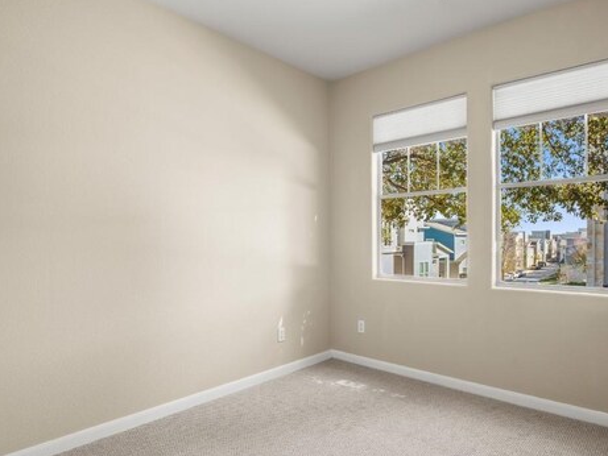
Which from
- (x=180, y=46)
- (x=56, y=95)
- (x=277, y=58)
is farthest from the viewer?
(x=277, y=58)

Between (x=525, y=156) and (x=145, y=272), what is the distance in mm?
2835

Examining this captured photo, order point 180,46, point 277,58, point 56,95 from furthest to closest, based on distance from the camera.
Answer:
point 277,58
point 180,46
point 56,95

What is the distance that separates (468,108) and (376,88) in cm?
97

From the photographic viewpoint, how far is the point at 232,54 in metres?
3.57

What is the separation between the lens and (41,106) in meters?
2.56

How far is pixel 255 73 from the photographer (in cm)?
374

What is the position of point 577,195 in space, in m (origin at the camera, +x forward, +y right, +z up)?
(2.95, 1.90, 0.22)

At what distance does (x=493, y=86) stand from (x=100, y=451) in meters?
3.60

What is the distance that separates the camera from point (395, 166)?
4058 mm

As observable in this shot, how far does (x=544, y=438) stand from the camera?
101 inches

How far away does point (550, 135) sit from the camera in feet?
10.1

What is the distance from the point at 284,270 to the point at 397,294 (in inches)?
41.0

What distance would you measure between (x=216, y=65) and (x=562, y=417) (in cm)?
356

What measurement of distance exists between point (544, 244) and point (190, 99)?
9.15ft

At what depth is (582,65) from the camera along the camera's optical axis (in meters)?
2.85

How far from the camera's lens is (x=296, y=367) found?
13.2 ft

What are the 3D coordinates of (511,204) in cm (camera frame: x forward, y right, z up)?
(325, 158, 17)

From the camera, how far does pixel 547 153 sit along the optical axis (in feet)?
10.1

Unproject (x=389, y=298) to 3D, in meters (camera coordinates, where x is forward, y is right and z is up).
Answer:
(3.94, 0.78, -0.64)

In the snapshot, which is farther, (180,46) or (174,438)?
(180,46)

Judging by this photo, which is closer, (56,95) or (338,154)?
(56,95)

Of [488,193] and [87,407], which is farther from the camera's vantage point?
[488,193]
